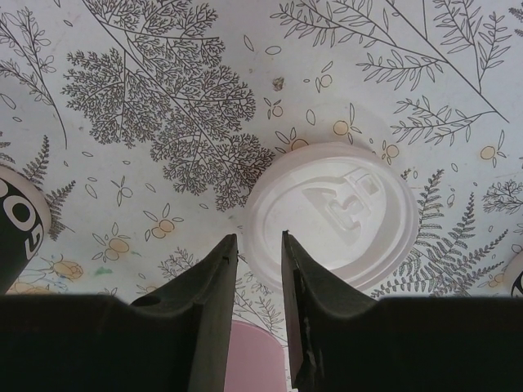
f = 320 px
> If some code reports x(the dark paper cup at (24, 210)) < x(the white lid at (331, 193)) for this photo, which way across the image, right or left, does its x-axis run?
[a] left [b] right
[b] right
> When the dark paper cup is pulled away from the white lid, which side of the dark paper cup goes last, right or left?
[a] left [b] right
[b] right
